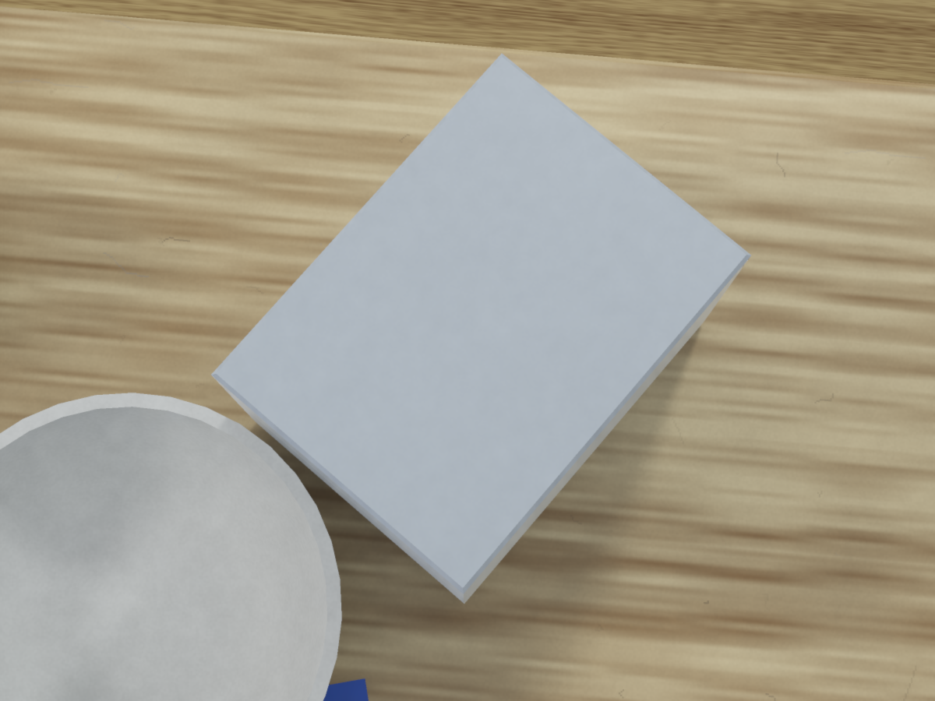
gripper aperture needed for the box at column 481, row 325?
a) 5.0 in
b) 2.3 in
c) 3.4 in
c
